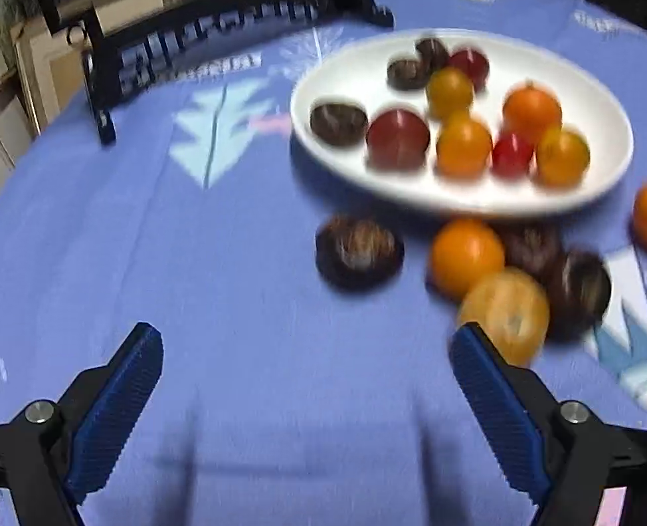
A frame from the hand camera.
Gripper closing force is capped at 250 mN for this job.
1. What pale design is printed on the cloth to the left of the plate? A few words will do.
A light teal tree or leaf
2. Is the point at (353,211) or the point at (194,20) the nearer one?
the point at (353,211)
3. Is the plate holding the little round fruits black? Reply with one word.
No
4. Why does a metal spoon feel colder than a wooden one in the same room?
Metal conducts heat away from your hand faster than wood does.
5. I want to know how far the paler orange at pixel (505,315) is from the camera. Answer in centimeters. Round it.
15 cm
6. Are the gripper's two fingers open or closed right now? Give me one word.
Open
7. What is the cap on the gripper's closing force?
The closing force is capped at 250 mN.
